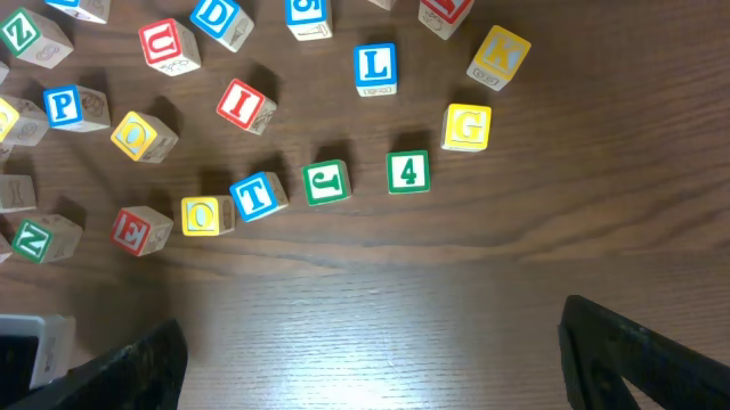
fingers to the wooden block at (143, 227) forward along the gripper's pointing direction ... 184 millimetres.
the cube at (143, 137) L/R of the fingertips ... Left.
the cube at (143, 137) forward offset from the fingertips along the gripper's axis ... 210 millimetres.
